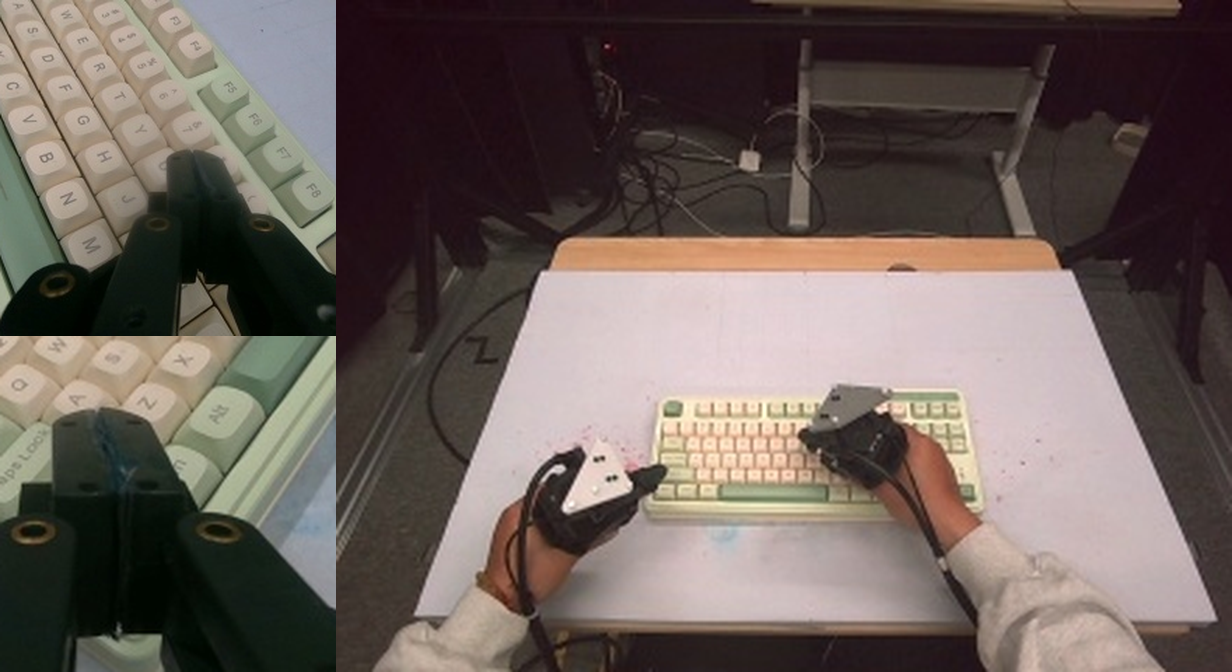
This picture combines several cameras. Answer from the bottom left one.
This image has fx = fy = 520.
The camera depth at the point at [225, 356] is 16.1 cm.
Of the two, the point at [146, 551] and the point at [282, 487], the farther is the point at [282, 487].
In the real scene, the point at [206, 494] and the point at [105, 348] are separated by 5.7 cm, point to point.
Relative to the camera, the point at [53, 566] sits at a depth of 6.9 cm.
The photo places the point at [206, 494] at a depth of 14.2 cm.
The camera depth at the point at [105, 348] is 16.0 cm.
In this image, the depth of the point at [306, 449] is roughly 16.2 cm.
